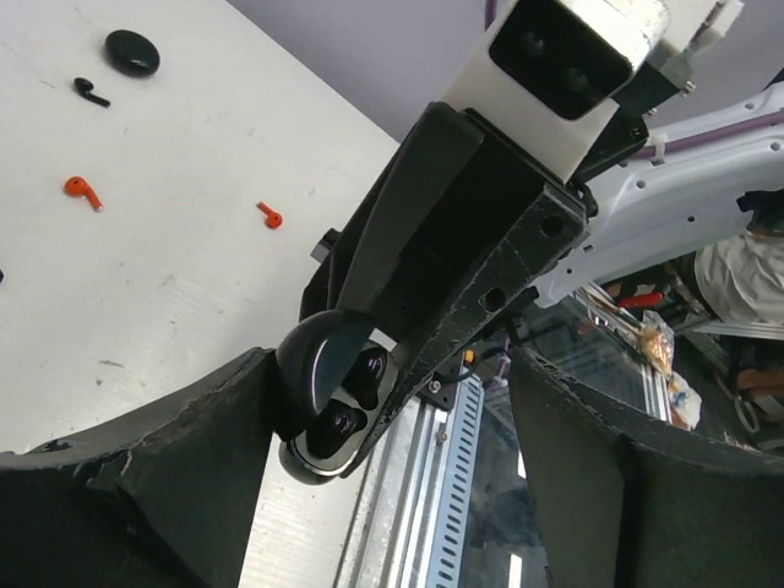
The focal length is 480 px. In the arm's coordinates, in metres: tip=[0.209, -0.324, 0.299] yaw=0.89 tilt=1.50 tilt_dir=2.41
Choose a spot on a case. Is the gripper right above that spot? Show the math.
Case: at (321, 415)
Going straight down, the gripper lands at: (377, 367)
Gap right in the picture ≈ -0.019 m
Gap up in the picture ≈ -0.022 m
Picture right, in the arm's axes = (cos(yaw), sin(yaw)) = (cos(0.89), sin(0.89)) = (0.629, 0.777)
Picture up, in the arm's axes = (-sin(yaw), cos(yaw)) = (-0.777, 0.629)
Move = gap right × picture right + gap up × picture up = -0.019 × (0.629, 0.777) + (-0.022) × (-0.777, 0.629) = (0.005, -0.029) m
Goal = tip + move = (0.209, -0.324) + (0.005, -0.029) = (0.214, -0.353) m
Distance to move = √(0.005² + (-0.029)²) = 0.029 m
Lined up (within 0.02 m)? 0.029 ≥ 0.02, so no
